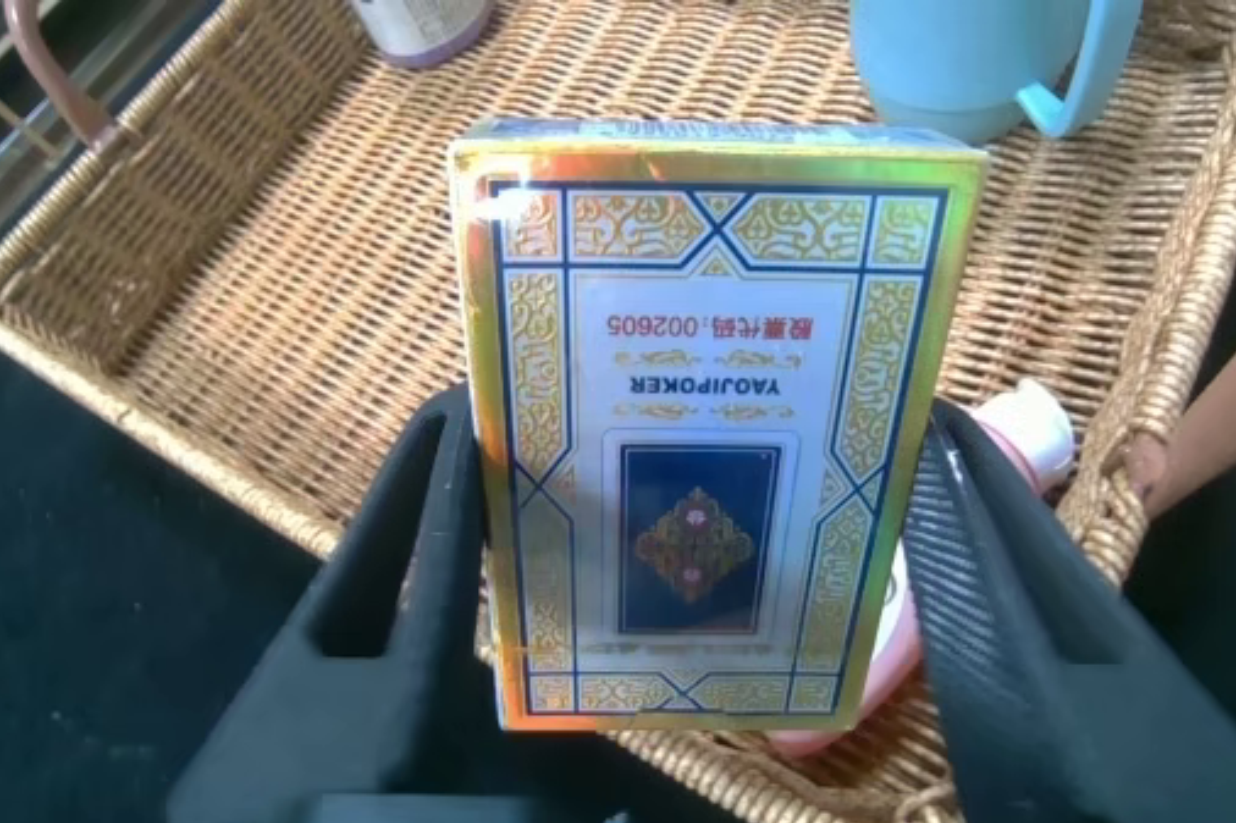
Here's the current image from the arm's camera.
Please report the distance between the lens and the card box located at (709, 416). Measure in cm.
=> about 11.5 centimetres
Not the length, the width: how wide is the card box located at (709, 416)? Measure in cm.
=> about 6.6 centimetres
